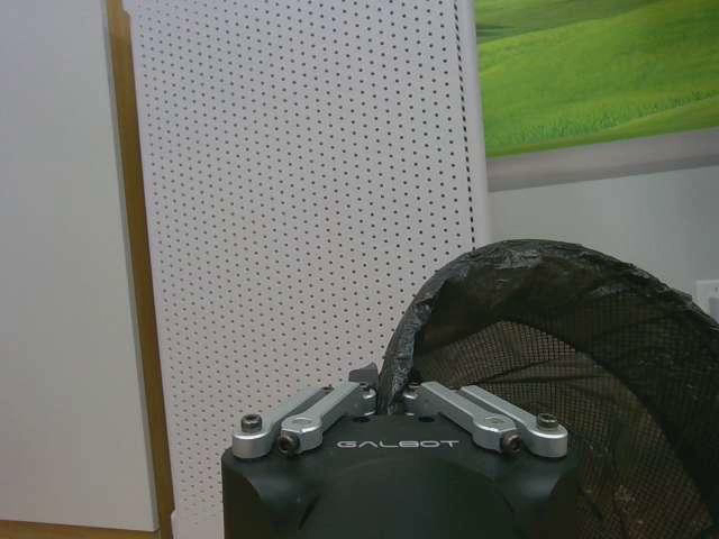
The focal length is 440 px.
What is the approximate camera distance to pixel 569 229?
41.24 inches

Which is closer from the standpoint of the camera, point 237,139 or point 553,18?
point 237,139

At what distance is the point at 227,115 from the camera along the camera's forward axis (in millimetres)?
674

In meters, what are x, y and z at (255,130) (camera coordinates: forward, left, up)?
(0.664, 0.157, 0.222)

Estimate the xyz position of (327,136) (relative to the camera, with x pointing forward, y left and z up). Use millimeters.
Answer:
(638, 47, 205)

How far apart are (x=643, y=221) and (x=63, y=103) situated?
1223 millimetres

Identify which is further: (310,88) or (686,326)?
(310,88)

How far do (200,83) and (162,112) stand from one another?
80 mm

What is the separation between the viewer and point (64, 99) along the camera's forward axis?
793 mm

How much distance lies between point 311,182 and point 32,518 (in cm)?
87.2

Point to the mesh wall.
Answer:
(562, 382)

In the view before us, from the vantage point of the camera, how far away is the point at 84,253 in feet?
2.627

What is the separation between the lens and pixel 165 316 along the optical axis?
2.367 feet

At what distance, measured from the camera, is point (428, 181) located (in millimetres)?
609

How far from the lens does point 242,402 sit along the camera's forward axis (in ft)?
2.282

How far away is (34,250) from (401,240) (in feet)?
2.315

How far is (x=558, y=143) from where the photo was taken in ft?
3.410

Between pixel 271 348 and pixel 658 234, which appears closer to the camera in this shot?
pixel 271 348
